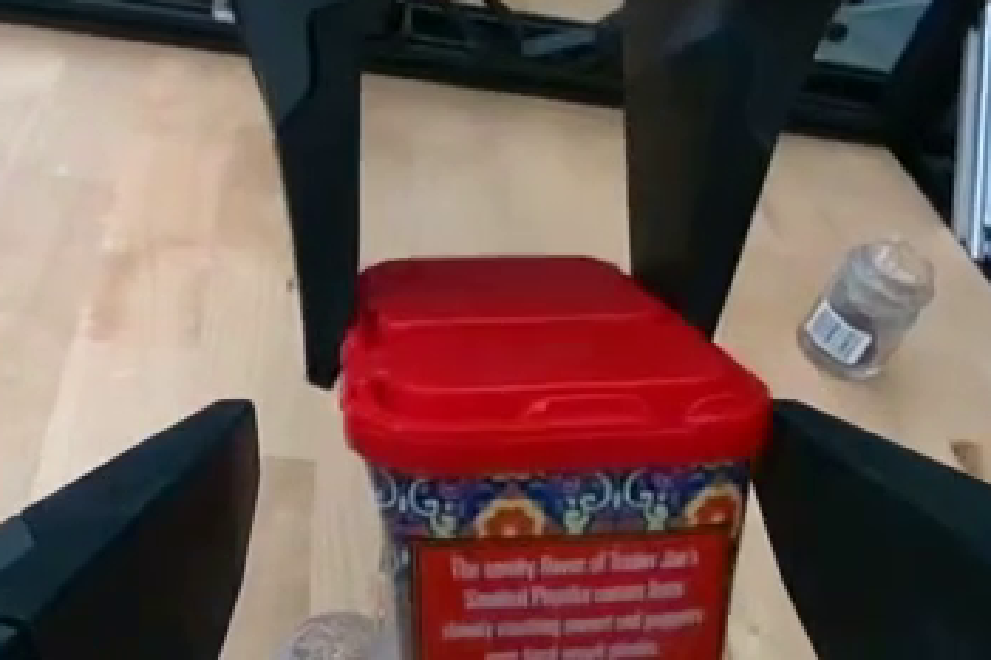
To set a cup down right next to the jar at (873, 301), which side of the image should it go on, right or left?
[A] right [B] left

[A]

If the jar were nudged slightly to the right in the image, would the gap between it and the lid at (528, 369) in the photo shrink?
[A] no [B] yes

[A]

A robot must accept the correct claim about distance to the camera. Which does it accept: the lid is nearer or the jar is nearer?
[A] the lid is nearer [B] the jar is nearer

[A]

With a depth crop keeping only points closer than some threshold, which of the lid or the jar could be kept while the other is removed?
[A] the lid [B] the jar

[A]

